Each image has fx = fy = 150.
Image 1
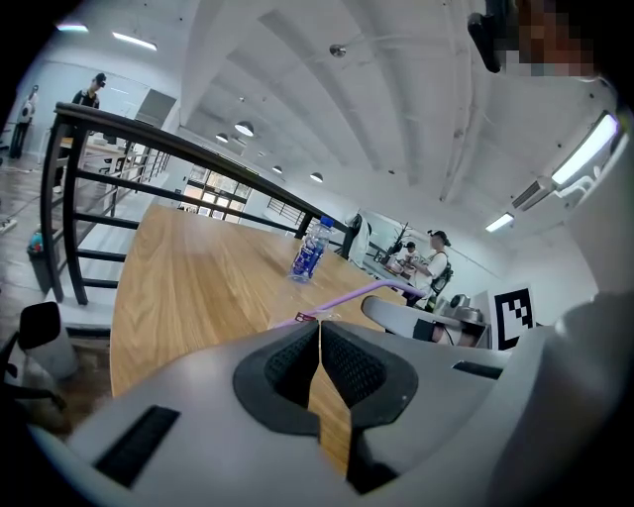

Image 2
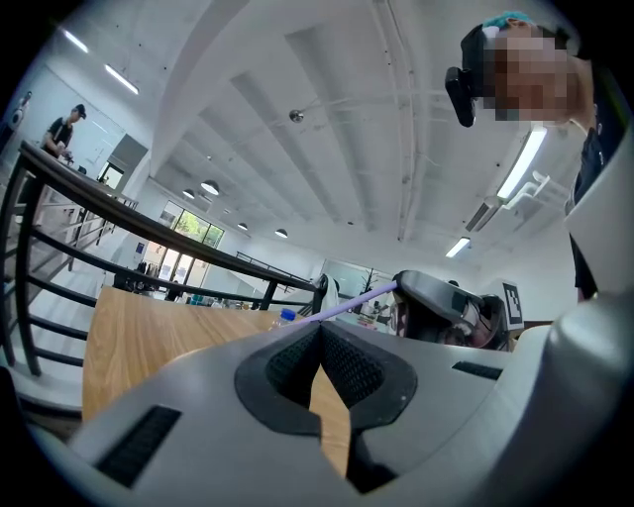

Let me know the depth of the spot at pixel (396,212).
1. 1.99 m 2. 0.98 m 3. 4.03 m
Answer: 3
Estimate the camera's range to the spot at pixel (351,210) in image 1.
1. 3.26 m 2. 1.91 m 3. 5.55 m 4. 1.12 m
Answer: 3
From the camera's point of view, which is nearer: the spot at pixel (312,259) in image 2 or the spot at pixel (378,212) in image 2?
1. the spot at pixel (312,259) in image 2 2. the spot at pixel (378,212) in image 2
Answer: 2
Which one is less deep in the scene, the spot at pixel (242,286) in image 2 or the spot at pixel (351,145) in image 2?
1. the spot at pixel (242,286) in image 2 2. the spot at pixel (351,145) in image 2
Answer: 2
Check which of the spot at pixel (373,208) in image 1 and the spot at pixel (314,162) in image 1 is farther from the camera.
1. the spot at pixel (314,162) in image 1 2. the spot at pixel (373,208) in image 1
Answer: 1
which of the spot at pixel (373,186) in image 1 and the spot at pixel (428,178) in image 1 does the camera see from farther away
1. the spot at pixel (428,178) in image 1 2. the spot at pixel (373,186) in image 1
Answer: 2
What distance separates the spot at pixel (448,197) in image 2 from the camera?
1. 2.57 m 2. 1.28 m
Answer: 1
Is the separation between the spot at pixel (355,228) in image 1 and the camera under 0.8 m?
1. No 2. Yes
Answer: 1
